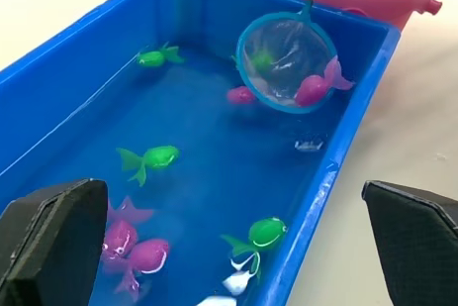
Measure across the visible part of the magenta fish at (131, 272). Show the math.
Physical span ≈ 3.6 cm
Endpoints: (116, 291), (158, 239)
Span in the image = √((158 - 116)² + (291 - 239)²) = 67 px
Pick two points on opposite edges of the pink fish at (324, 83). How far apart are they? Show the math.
Physical span ≈ 3.8 cm
Endpoints: (296, 102), (341, 73)
Span in the image = √((341 - 296)² + (102 - 73)²) = 54 px
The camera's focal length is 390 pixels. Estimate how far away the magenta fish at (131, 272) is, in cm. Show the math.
Distance = focal length × physical span / span in the image = 390 × 3.6 / 67 = 21.0 cm
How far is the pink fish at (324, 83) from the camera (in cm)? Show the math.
Distance = focal length × physical span / span in the image = 390 × 3.8 / 54 = 27.4 cm
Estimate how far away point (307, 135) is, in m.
0.289
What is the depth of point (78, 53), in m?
0.253
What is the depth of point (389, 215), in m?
0.088
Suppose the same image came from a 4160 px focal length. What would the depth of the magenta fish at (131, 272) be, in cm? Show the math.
Distance = focal length × physical span / span in the image = 4160 × 3.6 / 67 = 223.5 cm
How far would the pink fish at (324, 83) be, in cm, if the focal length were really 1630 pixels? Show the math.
Distance = focal length × physical span / span in the image = 1630 × 3.8 / 54 = 114.7 cm
